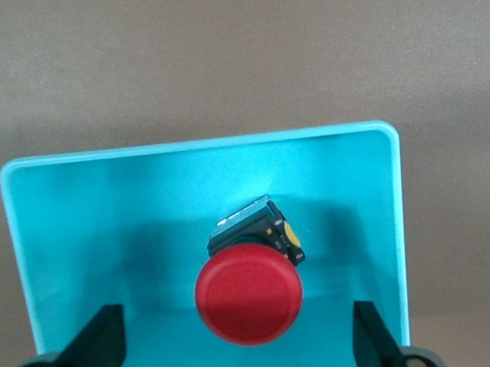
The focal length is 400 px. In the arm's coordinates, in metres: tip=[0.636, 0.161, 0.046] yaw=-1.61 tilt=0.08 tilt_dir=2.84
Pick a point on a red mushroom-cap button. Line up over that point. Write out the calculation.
Red mushroom-cap button: pixel (249, 296)
Spot straight below the gripper: (240, 312)
Gap right in the image ≈ 0.005 m
Gap up in the image ≈ 0.019 m
Image right, in the arm's axes = (cos(yaw), sin(yaw)) = (cos(-1.61), sin(-1.61)) = (-0.039, -0.999)
Image up, in the arm's axes = (-sin(yaw), cos(yaw)) = (0.999, -0.039)
Move = gap right × image right + gap up × image up = 0.005 × (-0.039, -0.999) + 0.019 × (0.999, -0.039) = (0.019, -0.006) m
Target = tip + move = (0.636, 0.161) + (0.019, -0.006) = (0.655, 0.155) m
Length of the move = √(0.019² + (-0.006)²) = 0.01992 m
Lined up before the move (within 0.02 m)? 0.01992 < 0.02, so yes
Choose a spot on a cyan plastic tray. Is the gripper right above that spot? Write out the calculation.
Cyan plastic tray: pixel (58, 210)
Spot straight below the gripper: (240, 312)
Gap right in the image ≈ -0.075 m
Gap up in the image ≈ 0.044 m
Image right, in the arm's axes = (cos(yaw), sin(yaw)) = (cos(-1.61), sin(-1.61)) = (-0.039, -0.999)
Image up, in the arm's axes = (-sin(yaw), cos(yaw)) = (0.999, -0.039)
Move = gap right × image right + gap up × image up = -0.075 × (-0.039, -0.999) + 0.044 × (0.999, -0.039) = (0.047, 0.073) m
Target = tip + move = (0.636, 0.161) + (0.047, 0.073) = (0.683, 0.234) m
Length of the move = √(0.047² + 0.073²) = 0.087 m
Lined up (within 0.02 m)? 0.087 ≥ 0.02, so no
